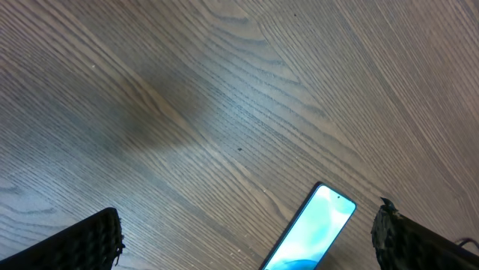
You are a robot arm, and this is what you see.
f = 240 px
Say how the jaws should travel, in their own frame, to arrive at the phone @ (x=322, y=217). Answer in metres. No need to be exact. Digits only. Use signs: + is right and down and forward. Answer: +0.11, +0.18, +0.18
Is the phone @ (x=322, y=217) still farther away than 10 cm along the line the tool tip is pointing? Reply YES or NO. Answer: YES.
